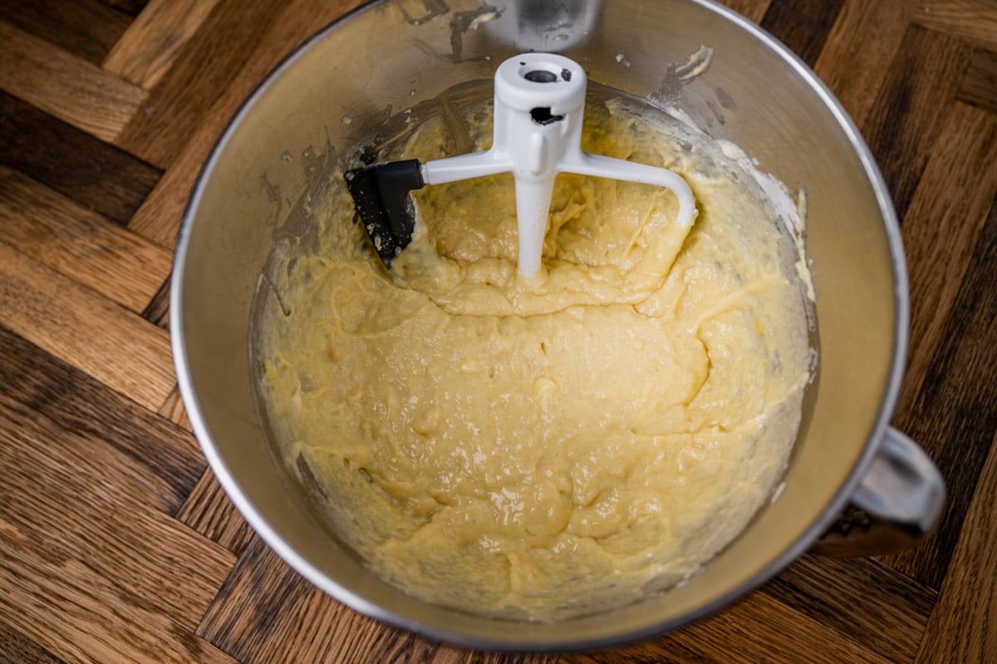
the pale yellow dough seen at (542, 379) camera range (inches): 14.4
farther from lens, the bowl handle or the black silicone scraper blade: black silicone scraper blade
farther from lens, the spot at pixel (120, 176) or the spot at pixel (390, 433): spot at pixel (120, 176)
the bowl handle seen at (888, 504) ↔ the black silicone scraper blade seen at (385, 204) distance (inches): 7.0
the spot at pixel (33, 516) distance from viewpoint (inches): 15.7
